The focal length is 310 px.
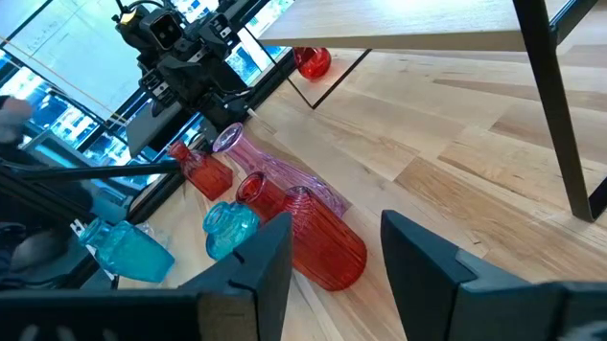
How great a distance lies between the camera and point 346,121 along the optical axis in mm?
449

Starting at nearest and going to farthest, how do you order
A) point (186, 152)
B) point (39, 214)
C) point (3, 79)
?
point (186, 152) → point (39, 214) → point (3, 79)

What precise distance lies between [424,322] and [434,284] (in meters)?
0.012

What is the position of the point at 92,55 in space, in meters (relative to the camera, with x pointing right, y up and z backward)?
(-1.771, 0.970, -2.613)

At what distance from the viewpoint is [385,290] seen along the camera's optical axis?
0.252m

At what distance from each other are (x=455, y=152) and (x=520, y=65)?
119 millimetres

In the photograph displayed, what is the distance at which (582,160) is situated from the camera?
0.219 m

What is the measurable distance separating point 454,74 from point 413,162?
5.28 inches

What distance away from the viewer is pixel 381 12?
23.2cm

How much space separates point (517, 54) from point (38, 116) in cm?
358.8

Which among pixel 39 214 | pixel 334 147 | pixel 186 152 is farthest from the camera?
pixel 39 214

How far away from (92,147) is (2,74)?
2.733 ft

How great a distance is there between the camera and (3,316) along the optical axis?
0.035 metres

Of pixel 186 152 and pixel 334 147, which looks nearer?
pixel 334 147

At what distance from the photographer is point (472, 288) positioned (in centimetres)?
5.7

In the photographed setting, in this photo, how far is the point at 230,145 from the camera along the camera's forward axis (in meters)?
0.269

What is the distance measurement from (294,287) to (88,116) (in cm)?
327.5

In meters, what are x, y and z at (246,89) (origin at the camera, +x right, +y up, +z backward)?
(-0.139, 0.200, -0.769)

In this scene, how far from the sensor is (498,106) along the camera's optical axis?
0.970 feet

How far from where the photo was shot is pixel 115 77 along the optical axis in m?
2.730

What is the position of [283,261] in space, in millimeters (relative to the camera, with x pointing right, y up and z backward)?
(-5, -24, -83)

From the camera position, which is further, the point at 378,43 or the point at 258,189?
the point at 258,189

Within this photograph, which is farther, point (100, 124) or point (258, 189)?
point (100, 124)
